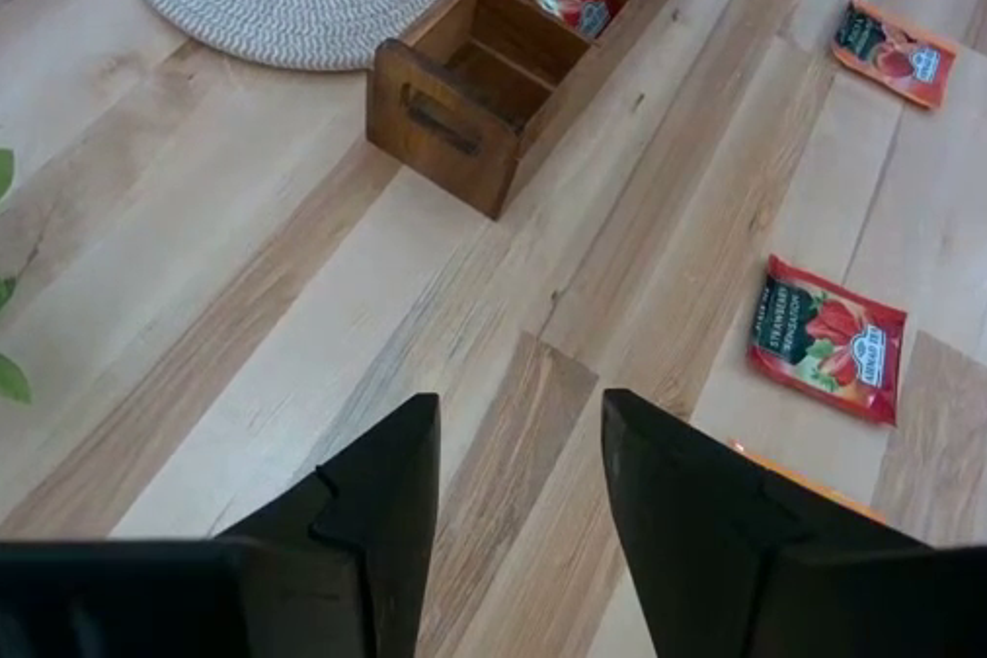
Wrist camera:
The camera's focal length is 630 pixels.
The real width of the red tea packet at pixel column 826, row 334 is roughly 2.8 in.
The Euclidean distance from the wooden box at pixel column 461, row 141 to the red tea packet at pixel column 826, row 334 measures 7.8 in.
Looking through the camera, the red tea packet at pixel column 826, row 334 is about 11.9 in away.
